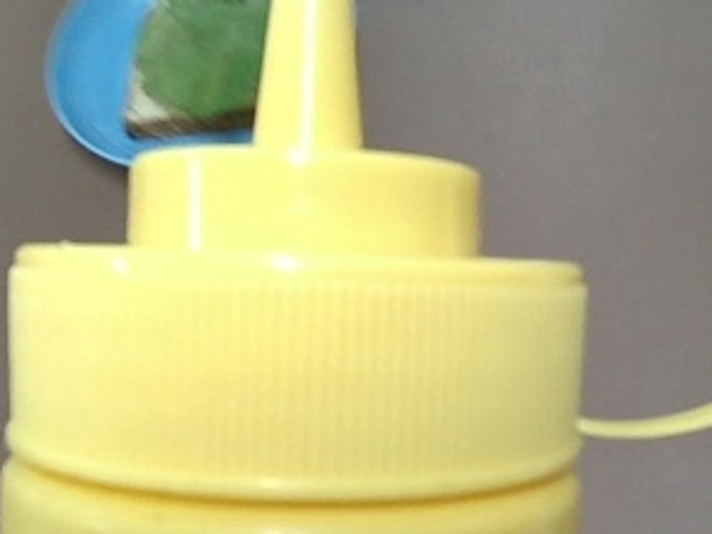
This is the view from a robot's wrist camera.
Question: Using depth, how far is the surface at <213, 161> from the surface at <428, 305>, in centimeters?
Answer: 2.5

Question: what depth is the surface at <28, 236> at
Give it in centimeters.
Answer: 59.6

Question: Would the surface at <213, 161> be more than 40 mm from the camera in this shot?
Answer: yes

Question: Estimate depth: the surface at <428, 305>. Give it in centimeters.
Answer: 7.8

